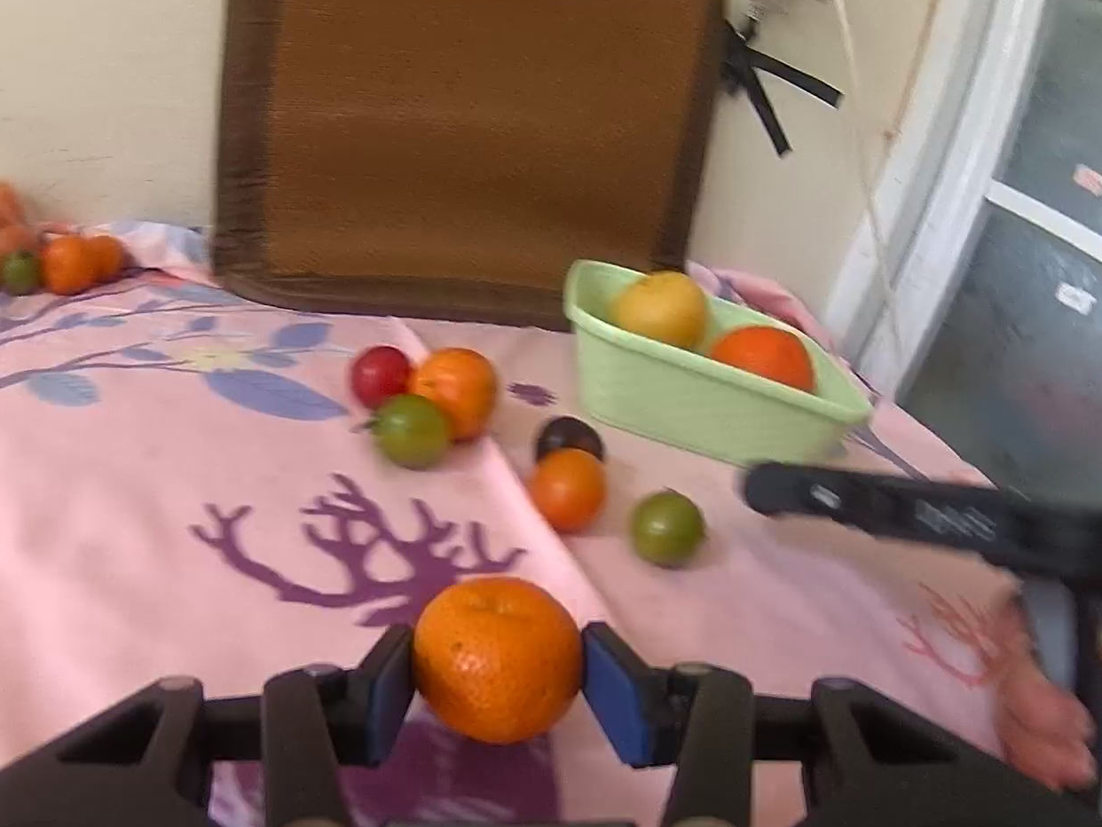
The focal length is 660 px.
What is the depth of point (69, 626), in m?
0.151
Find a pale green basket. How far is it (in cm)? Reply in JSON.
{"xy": [641, 385], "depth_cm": 31.4}
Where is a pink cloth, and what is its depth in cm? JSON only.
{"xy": [45, 505], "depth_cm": 18.3}
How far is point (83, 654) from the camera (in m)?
0.146
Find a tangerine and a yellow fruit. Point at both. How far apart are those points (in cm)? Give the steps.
Tangerine: at (499, 665), depth ≈ 13.4 cm
Yellow fruit: at (666, 309), depth ≈ 38.9 cm
Gap across the image ≈ 17.7 cm
Depth gap = 38.9 - 13.4 = 25.5 cm
Distance = √(gap across the image² + depth gap²) = √(17.7² + 25.5²) = 31.0 cm
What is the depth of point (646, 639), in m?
0.212
